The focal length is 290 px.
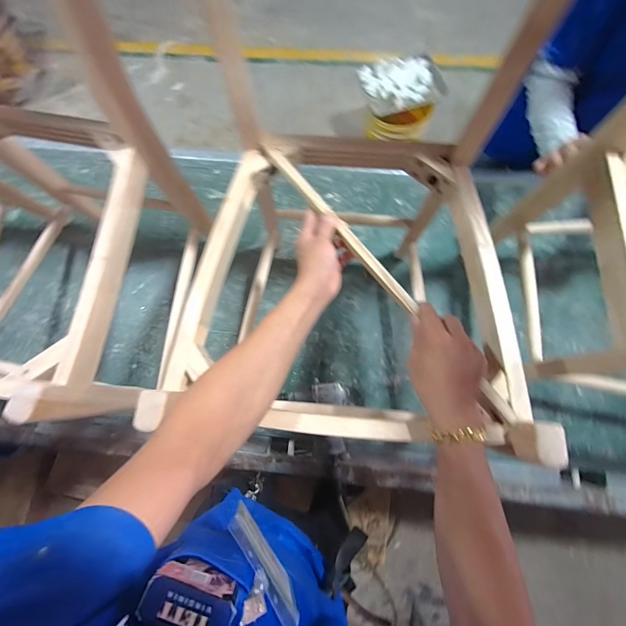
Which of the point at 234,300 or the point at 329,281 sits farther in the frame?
the point at 234,300

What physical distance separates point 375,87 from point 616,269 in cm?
149.4

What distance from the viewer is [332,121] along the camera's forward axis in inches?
75.96

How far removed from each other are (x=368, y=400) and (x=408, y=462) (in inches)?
6.51

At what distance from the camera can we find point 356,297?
826 millimetres

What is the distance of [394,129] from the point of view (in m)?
1.536

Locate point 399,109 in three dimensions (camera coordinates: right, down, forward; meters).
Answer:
(0.423, -1.004, 1.439)

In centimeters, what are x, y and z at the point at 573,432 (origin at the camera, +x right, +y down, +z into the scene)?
(65.7, 30.2, 73.8)

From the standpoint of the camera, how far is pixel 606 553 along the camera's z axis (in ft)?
3.896

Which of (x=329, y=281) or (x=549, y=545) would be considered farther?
(x=549, y=545)

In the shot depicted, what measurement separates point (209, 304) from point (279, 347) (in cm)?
13.6

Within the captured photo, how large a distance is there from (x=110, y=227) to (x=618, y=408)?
1165 millimetres

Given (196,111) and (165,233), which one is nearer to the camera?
(165,233)

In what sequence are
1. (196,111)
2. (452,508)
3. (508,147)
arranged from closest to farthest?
1. (452,508)
2. (508,147)
3. (196,111)

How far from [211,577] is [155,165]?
1.944 ft

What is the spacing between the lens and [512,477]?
69.8 centimetres

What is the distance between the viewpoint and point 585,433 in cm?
72.8

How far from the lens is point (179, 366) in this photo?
14.41 inches

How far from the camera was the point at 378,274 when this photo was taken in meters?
0.392

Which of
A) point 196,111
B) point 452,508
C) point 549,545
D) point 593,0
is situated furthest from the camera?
point 196,111

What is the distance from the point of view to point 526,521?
123.1 centimetres

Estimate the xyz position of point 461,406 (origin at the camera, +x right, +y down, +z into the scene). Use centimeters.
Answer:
(15.7, 9.8, 30.8)

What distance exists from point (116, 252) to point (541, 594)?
200.2 cm
